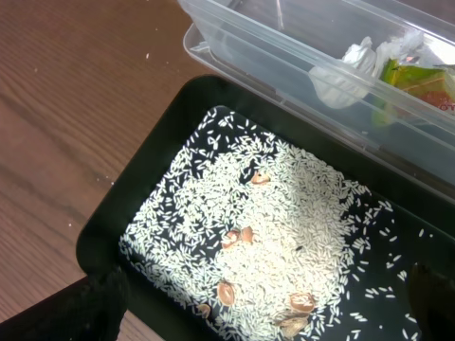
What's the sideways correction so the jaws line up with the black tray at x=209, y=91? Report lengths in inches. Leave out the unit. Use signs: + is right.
-1.9
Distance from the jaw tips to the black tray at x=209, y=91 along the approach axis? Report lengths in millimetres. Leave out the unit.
203
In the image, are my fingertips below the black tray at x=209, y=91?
yes
